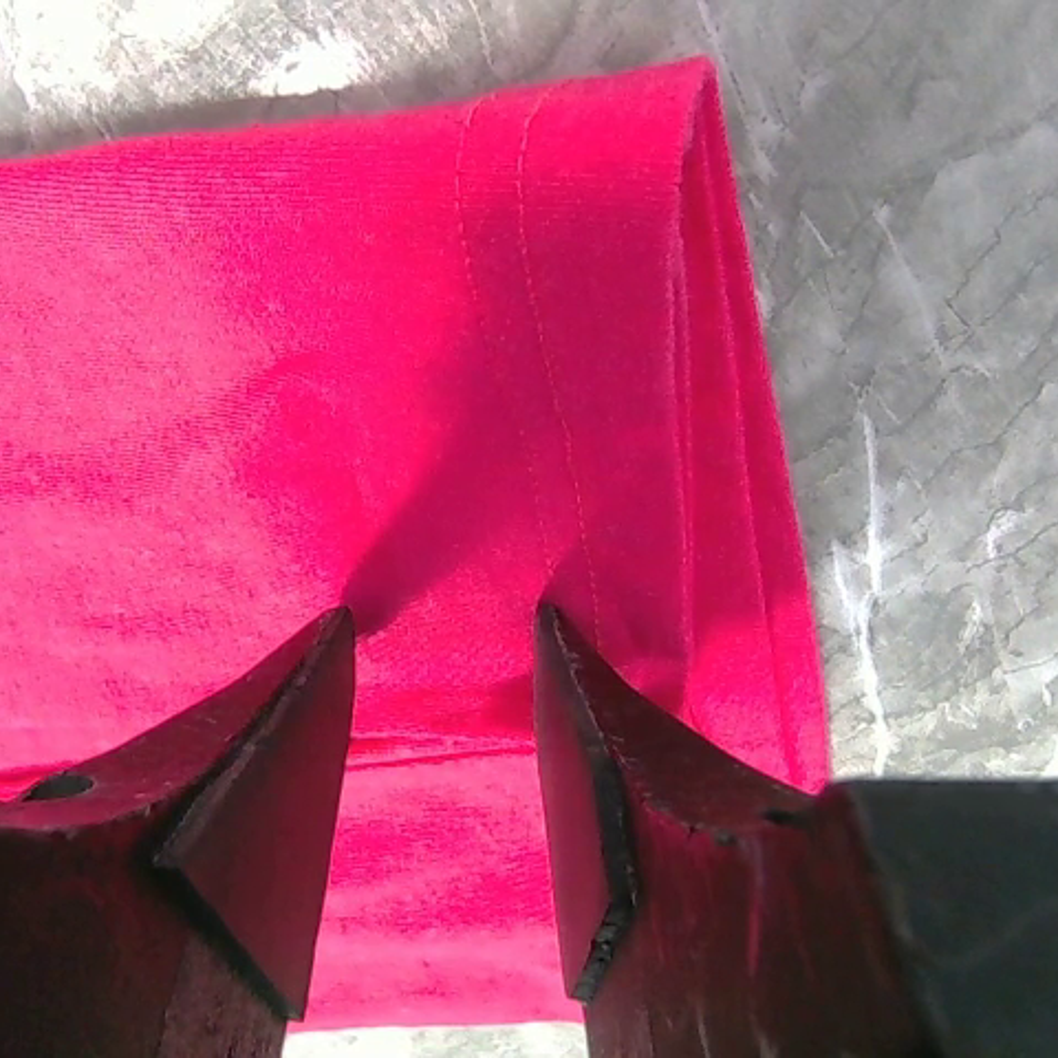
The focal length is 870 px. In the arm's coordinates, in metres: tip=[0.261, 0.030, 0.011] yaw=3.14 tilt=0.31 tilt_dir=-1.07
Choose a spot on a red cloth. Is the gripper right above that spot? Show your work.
Red cloth: pixel (109, 408)
Where the gripper would land: (441, 629)
Error right in the image ~ -0.050 m
Error up in the image ~ 0.040 m
Image right, in the arm's axes = (cos(yaw), sin(yaw)) = (cos(3.14), sin(3.14)) = (-1.000, 0.002)
Image up, in the arm's axes = (-sin(yaw), cos(yaw)) = (-0.002, -1.000)
Move = error right * image right + error up * image up = -0.050 * (-1.000, 0.002) + 0.040 * (-0.002, -1.000) = (0.050, -0.040) m
Target = tip + move = (0.261, 0.030) + (0.050, -0.040) = (0.311, -0.010) m
Length of the move = sqrt(0.050**2 + (-0.040)**2) = 0.064 m
Lined up (within 0.02 m)? 0.064 >= 0.02, so no
